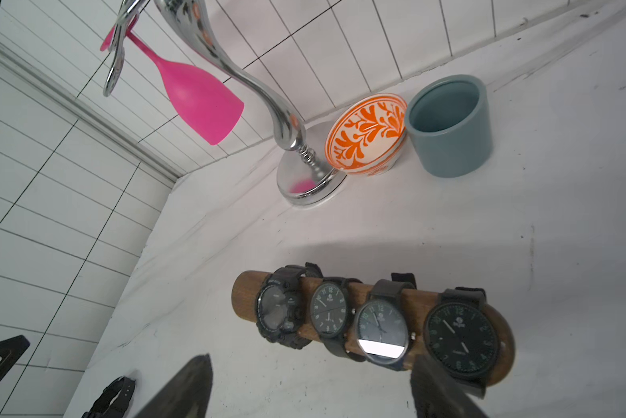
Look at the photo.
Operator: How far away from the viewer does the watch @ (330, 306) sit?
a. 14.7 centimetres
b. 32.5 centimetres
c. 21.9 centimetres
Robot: c
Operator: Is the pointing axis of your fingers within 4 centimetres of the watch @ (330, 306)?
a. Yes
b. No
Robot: b
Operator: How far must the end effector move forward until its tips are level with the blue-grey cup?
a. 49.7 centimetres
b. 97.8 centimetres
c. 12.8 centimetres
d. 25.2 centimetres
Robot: d
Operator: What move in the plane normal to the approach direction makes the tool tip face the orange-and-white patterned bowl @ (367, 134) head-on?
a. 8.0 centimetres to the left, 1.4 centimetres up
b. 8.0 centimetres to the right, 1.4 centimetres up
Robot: b
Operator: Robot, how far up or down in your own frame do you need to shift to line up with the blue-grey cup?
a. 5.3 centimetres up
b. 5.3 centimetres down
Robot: a
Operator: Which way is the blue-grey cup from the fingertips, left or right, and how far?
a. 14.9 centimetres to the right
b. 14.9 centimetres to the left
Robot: a
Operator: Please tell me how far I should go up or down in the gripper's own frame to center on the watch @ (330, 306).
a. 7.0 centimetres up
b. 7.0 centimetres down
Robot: b
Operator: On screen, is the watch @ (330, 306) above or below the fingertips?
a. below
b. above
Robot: b
